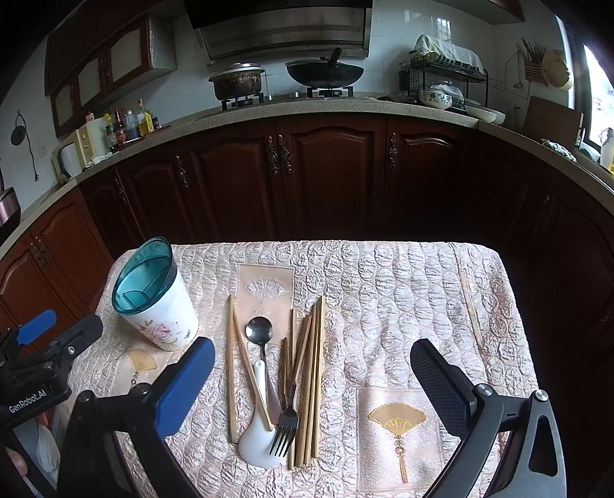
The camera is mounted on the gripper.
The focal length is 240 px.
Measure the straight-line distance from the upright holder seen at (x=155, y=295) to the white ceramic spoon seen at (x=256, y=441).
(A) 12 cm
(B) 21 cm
B
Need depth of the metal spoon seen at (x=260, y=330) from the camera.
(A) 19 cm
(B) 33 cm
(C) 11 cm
B
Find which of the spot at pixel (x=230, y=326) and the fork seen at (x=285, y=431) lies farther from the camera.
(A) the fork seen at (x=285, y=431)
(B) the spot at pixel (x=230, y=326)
B
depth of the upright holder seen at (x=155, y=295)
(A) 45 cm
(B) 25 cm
B
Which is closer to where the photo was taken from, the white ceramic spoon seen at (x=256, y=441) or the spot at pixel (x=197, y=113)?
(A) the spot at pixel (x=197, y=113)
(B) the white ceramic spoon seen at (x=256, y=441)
B
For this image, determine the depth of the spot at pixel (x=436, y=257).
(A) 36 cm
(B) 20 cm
A
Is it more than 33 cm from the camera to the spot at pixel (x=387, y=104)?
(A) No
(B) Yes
B
